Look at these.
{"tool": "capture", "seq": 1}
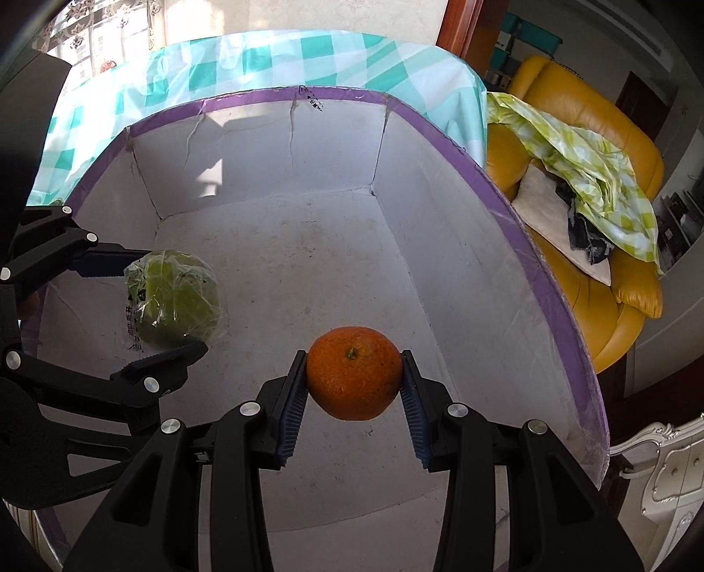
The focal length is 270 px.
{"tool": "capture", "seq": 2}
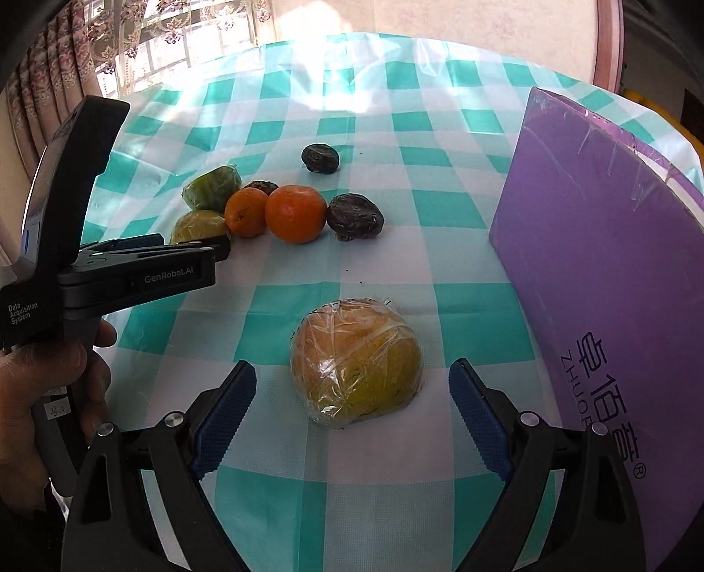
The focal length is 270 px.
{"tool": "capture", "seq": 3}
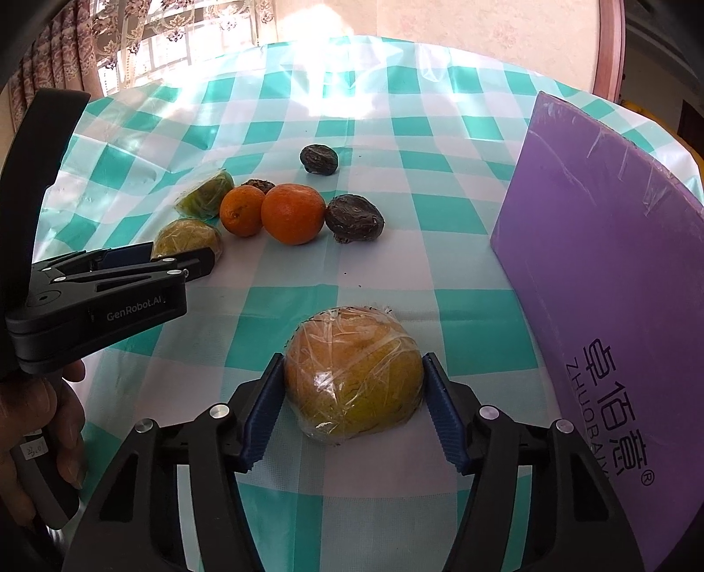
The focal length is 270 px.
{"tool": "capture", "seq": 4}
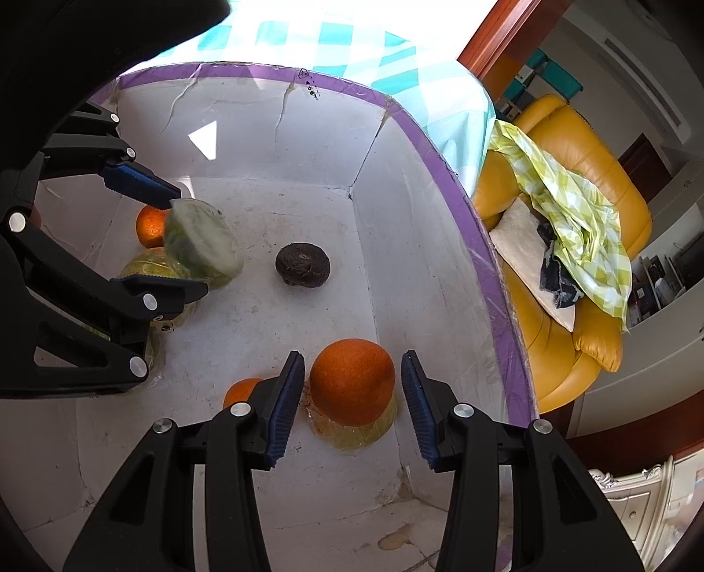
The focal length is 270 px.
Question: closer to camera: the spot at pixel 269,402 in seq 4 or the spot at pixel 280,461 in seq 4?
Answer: Going with the spot at pixel 269,402 in seq 4.

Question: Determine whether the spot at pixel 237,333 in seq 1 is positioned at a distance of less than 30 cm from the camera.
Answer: yes

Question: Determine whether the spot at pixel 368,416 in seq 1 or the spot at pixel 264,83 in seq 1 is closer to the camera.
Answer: the spot at pixel 368,416 in seq 1

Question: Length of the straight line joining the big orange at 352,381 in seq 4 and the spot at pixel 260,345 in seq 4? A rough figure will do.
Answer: Somewhere around 10 cm.

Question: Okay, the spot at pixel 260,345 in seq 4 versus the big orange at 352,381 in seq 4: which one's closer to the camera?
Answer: The big orange at 352,381 in seq 4, by the look of it.

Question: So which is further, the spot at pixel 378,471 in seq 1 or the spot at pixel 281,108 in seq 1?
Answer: The spot at pixel 281,108 in seq 1, it's more distant.

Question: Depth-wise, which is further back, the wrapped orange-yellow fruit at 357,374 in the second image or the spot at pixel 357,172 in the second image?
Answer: The spot at pixel 357,172 in the second image is more distant.

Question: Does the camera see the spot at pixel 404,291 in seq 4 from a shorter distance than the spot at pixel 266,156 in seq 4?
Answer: yes

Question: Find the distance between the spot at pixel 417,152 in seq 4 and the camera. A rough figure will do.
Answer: 17 cm from the camera.

